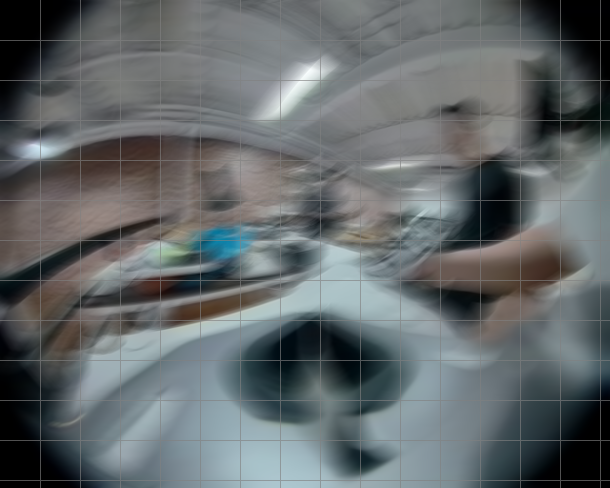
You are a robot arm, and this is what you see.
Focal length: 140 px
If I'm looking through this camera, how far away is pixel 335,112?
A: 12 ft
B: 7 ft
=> B: 7 ft
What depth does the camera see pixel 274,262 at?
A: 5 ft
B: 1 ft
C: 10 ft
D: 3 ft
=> D: 3 ft
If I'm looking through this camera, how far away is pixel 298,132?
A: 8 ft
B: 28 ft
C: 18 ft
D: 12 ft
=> A: 8 ft
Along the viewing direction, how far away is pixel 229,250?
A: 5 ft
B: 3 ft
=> B: 3 ft
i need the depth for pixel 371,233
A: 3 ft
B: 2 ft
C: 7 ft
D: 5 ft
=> C: 7 ft
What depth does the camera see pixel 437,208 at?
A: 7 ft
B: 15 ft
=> B: 15 ft
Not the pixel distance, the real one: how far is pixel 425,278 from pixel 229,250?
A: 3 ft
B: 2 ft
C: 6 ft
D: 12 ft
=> A: 3 ft
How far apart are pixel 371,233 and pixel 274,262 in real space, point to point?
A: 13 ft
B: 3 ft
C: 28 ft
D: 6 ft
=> D: 6 ft
